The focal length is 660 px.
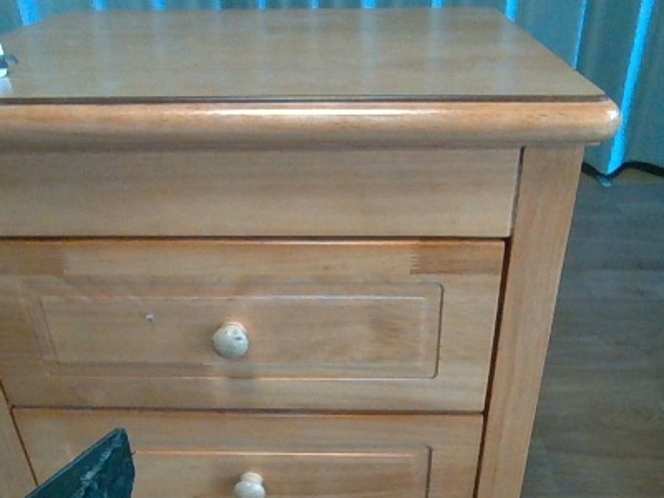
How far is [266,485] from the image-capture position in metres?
0.540

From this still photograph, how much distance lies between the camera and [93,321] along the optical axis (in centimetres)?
46.8

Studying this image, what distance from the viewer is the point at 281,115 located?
38.8 cm

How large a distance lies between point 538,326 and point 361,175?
16.8 centimetres

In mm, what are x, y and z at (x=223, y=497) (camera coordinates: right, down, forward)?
(-93, 211, 550)

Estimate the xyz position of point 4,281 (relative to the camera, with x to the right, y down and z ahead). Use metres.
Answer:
(-0.226, 0.023, 0.456)

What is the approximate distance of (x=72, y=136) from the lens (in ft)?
1.295

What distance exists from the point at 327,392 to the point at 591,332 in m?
0.624

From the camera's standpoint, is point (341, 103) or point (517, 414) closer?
point (341, 103)

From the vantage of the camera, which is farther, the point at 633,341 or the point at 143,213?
the point at 633,341

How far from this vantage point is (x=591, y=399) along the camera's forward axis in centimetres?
85.0

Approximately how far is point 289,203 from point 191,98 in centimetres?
8.5

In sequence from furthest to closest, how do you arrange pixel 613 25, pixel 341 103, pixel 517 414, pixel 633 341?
pixel 613 25
pixel 633 341
pixel 517 414
pixel 341 103

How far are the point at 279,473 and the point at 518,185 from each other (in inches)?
11.86

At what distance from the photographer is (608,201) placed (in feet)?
4.541

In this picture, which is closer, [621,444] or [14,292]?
[14,292]

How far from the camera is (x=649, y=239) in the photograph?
4.047ft

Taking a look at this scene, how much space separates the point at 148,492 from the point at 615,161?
1280 mm

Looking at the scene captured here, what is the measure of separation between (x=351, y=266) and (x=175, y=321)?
13.2cm

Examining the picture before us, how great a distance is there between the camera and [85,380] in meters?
0.494

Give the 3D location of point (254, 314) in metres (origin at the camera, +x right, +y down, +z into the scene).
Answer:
(-0.054, 0.046, 0.460)

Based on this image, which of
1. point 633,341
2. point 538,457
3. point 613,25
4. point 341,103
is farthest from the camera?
point 613,25

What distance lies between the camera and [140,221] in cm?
43.1
